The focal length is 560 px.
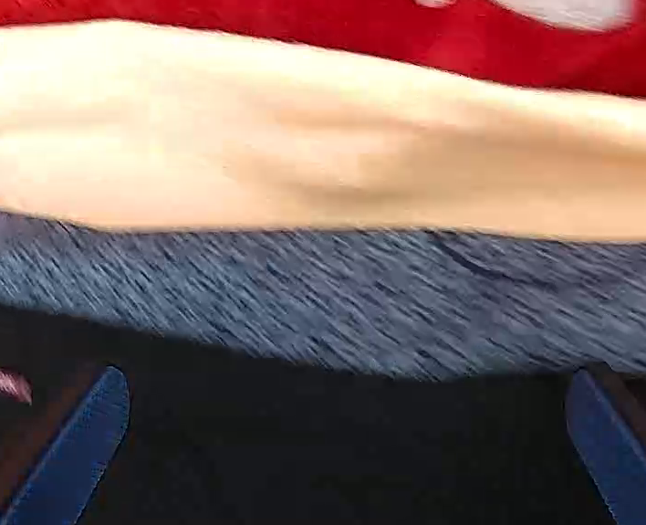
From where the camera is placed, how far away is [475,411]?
13.9cm

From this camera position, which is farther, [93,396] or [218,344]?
[218,344]

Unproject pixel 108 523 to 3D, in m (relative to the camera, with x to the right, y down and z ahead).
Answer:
(-0.064, 0.080, 0.148)

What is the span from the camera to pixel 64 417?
9.6 cm

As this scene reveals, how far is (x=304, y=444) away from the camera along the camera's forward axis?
145 mm

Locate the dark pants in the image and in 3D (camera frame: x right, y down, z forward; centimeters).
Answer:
(339, 497), at (0.4, 6.2, 14.0)

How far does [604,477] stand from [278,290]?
0.09 metres

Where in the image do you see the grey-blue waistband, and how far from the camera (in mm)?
(431, 304), 145 mm

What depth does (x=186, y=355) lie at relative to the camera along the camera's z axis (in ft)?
0.51

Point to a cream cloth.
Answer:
(247,141)

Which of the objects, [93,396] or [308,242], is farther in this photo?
[308,242]

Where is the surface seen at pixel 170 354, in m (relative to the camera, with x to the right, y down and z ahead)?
(-0.043, 0.027, 0.155)

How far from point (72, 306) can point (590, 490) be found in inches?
6.23

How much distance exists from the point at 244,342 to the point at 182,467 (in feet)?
0.13

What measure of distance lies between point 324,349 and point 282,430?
2.5 cm

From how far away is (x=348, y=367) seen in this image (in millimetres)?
147

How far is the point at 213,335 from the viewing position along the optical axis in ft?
0.50

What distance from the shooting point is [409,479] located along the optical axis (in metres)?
0.14

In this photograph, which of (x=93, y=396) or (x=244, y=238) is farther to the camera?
(x=244, y=238)

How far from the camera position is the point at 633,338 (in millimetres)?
133
